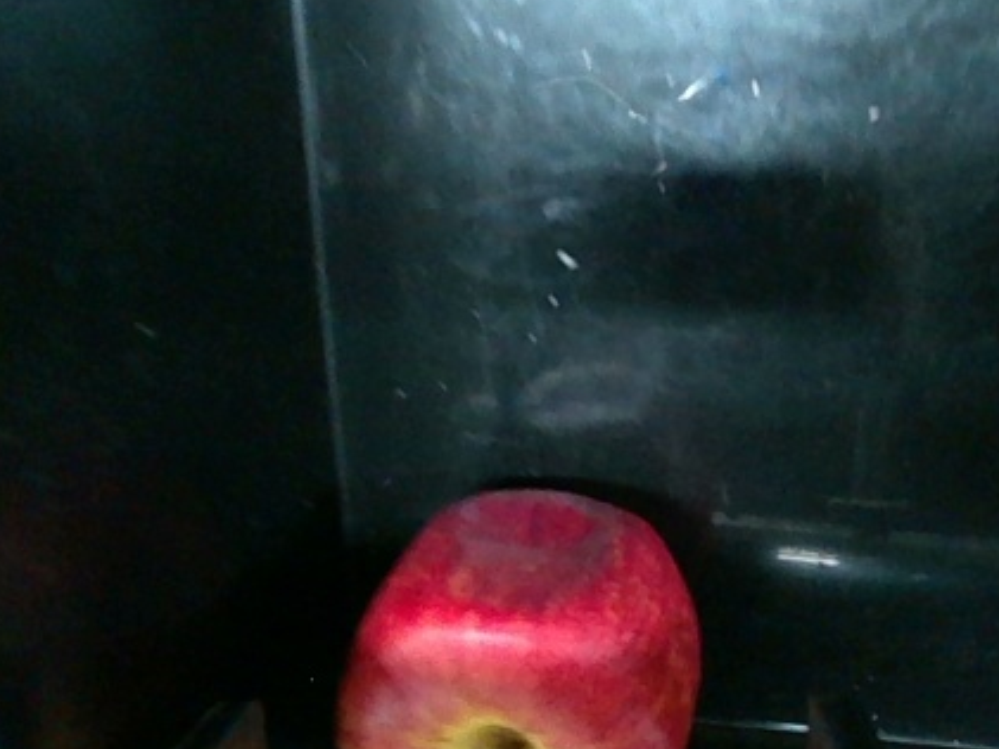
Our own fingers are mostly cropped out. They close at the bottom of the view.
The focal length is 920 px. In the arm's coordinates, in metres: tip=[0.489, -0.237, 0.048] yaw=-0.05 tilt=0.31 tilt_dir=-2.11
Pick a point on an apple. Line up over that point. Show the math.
Apple: at (518, 721)
Spot straight below the gripper: (542, 717)
Gap right in the picture ≈ -0.001 m
Gap up in the picture ≈ 0.009 m
Picture right, in the arm's axes = (cos(yaw), sin(yaw)) = (cos(-0.05), sin(-0.05)) = (0.999, -0.050)
Picture up, in the arm's axes = (-sin(yaw), cos(yaw)) = (0.050, 0.999)
Move = gap right · picture right + gap up · picture up = -0.001 · (0.999, -0.050) + 0.009 · (0.050, 0.999) = (-0.001, 0.009) m
Target = tip + move = (0.489, -0.237) + (-0.001, 0.009) = (0.488, -0.228) m
Distance to move = √((-0.001)² + 0.009²) = 0.009 m
Lined up before the move (within 0.02 m)? 0.009 < 0.02, so yes
